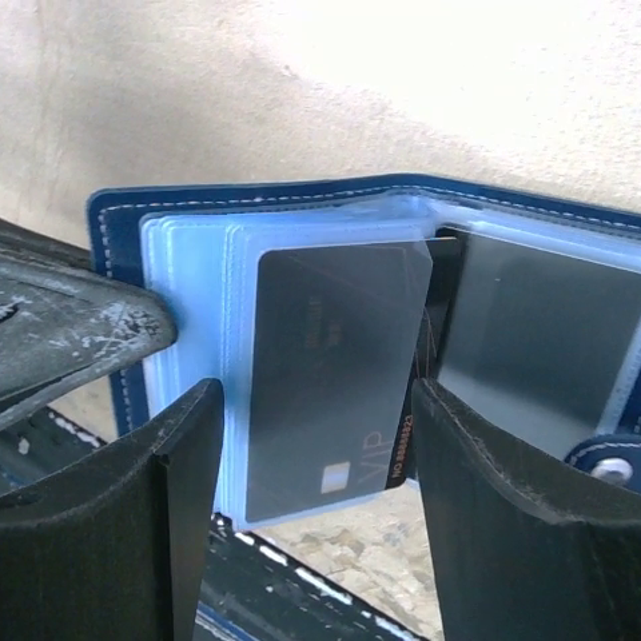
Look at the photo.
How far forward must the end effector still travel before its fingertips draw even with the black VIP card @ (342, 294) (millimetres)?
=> 14 millimetres
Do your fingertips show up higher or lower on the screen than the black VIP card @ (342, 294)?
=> lower
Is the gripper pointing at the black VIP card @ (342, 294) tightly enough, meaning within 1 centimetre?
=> nope
